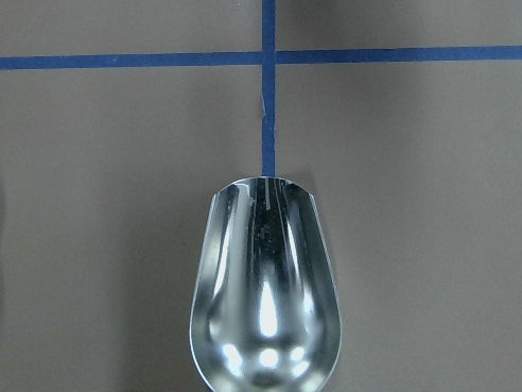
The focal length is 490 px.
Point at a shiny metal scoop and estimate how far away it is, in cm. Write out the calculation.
Location: (265, 333)
Edges: (196, 284), (333, 284)
Size in pixels = 333 - 196 = 137 px
Physical size ≈ 9.4 cm
Distance from the camera = focal length * physical size / size in pixels = 490 * 9.4 / 137 = 33.6 cm
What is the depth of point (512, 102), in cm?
35.5
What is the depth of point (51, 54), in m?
0.38
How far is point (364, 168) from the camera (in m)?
0.36
